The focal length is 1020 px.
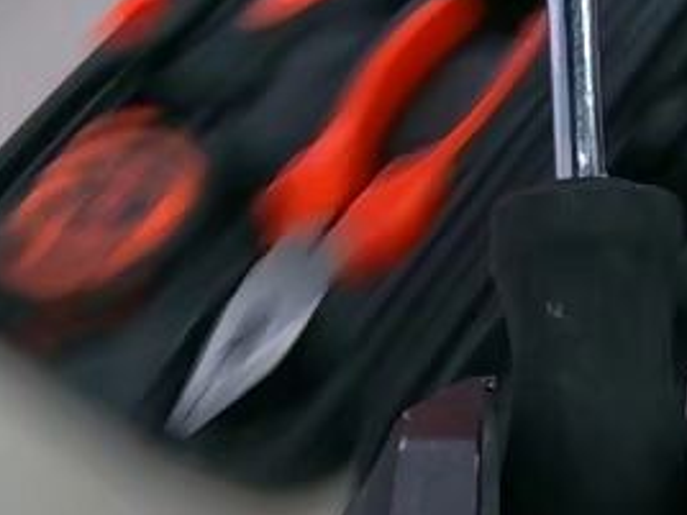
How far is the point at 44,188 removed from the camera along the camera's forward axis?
0.271 m

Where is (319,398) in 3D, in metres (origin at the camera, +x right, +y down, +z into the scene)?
(-0.005, 0.029, 0.207)

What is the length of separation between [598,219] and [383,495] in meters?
0.038

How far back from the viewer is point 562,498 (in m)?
0.085

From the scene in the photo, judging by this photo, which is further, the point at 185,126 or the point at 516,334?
the point at 185,126

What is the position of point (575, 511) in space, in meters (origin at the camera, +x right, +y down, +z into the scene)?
(0.020, 0.022, 0.084)

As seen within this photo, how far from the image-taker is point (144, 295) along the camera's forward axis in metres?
0.244

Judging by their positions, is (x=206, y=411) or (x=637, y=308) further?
(x=206, y=411)

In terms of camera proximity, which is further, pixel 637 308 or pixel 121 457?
pixel 121 457

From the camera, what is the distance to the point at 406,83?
0.261 meters

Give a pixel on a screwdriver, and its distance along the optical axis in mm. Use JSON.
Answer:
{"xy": [585, 388], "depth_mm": 90}

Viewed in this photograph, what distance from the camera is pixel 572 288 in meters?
0.096

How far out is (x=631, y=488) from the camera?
0.275 feet

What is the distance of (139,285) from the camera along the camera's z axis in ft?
0.798

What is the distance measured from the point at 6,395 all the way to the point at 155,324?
62mm

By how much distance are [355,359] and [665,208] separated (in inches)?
4.57

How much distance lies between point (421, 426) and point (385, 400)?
0.365 feet

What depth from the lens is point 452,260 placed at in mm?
213
